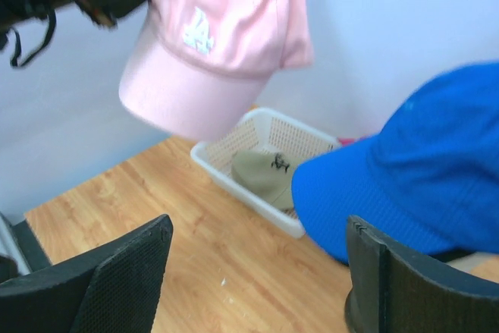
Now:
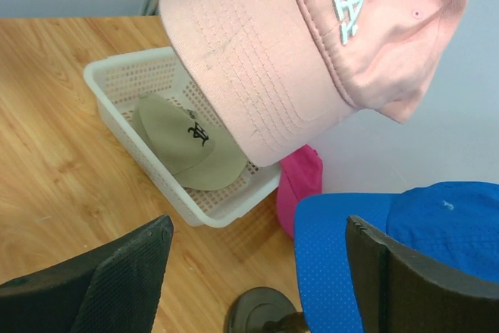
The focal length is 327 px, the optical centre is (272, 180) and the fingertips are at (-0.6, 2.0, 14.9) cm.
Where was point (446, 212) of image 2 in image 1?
[407, 113]
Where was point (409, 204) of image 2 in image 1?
[382, 134]
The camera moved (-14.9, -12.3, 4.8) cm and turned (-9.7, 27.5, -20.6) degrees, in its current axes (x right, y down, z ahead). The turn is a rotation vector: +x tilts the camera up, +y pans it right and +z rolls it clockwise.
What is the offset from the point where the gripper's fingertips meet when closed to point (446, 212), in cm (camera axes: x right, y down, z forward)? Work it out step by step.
Match in image 1: (407, 113)
Lens distortion: small
With the camera's turn undone = (407, 113) rotated by (9.7, -27.5, 20.6) degrees = (271, 85)
Shift in x = 271 - 446 = -175 px
Pixels from centre = 271 - 272 = -1 px
Depth = (focal length * move right - pixels from centre * move ahead) / shift = (327 * (-14.9) - (-1) * 4.8) / (-175) = (-4872.3 - (-4.8)) / (-175) = -4867.5 / (-175) = 27.8 cm
Right of the camera = (x - centre x) * depth / focal length = (446 - 272) * 27.8 / 327 = 14.8 cm
Down from the camera = (y - centre y) * depth / focal length = (212 - 180) * 27.8 / 327 = 2.7 cm
Offset = (right, down, depth) - fingertips = (14.8, 2.7, 27.8) - (-0.6, 2.0, 14.9) = (15.4, 0.7, 12.9) cm
Would the fingertips close on that exact spot? no
